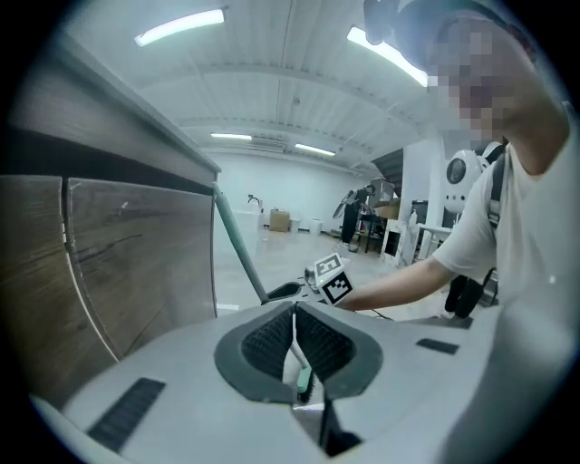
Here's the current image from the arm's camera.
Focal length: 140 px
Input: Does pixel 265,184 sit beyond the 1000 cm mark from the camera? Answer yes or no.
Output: no
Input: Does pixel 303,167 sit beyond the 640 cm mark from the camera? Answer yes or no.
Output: no
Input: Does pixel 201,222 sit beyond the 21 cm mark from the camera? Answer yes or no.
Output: yes
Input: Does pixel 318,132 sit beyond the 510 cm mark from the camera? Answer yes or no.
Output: no
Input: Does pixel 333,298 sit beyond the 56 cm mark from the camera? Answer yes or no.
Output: no
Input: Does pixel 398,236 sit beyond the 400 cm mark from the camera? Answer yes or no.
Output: no
